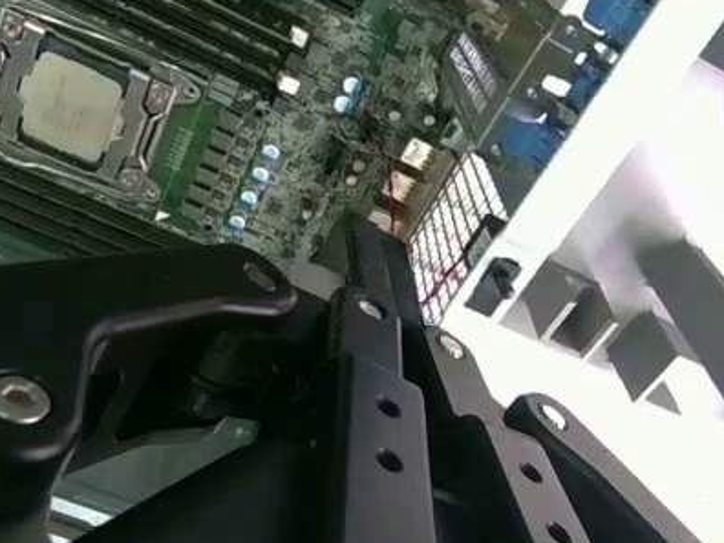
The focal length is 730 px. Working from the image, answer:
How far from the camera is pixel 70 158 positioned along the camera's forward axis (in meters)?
0.345

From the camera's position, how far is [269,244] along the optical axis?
0.375 metres

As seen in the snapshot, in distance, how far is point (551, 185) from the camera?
7.76 inches

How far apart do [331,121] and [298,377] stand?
245 mm

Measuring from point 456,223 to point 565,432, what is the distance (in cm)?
17.2

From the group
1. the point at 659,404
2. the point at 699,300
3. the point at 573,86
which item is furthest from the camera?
the point at 659,404

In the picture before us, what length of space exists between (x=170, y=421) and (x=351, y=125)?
0.837 feet

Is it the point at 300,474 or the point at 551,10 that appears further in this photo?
the point at 551,10

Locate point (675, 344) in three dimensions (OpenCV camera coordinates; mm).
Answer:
(165, 39, 392)

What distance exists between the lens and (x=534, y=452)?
10.3 cm

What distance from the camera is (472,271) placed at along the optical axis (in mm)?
212

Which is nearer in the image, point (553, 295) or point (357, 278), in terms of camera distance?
point (357, 278)

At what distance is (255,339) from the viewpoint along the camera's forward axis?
11.0 centimetres

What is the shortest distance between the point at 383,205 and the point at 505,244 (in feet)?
0.466

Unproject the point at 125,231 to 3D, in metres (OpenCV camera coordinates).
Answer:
(-0.122, -0.021, 0.368)

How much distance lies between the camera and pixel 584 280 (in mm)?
400

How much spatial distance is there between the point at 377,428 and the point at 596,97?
0.421 ft

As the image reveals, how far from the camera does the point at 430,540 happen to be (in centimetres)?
7.5

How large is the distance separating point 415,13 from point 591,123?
155mm

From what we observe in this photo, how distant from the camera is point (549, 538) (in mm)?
83

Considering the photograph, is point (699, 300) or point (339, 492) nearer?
point (339, 492)

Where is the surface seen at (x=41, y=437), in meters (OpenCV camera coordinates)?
(-0.031, 0.016, 0.067)

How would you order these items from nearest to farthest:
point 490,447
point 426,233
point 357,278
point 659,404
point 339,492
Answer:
1. point 339,492
2. point 490,447
3. point 357,278
4. point 426,233
5. point 659,404
